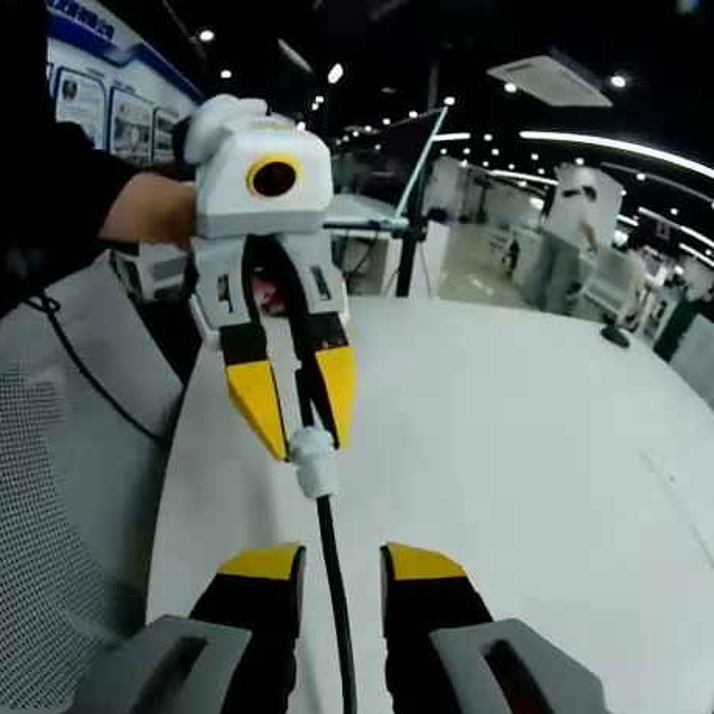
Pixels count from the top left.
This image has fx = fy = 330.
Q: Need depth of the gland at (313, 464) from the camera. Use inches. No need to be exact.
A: Seen from the camera, the gland at (313, 464) lies at a depth of 6 inches.
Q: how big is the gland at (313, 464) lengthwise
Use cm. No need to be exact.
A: Physically, the gland at (313, 464) is about 3 centimeters in length.
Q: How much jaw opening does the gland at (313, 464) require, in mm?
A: For the gland at (313, 464), the width is 20 millimeters.
